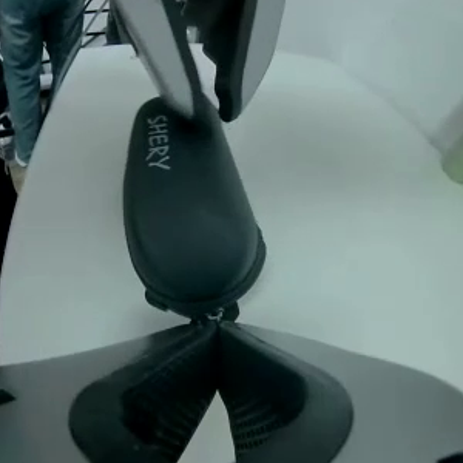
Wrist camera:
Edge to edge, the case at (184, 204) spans 0.069 m.
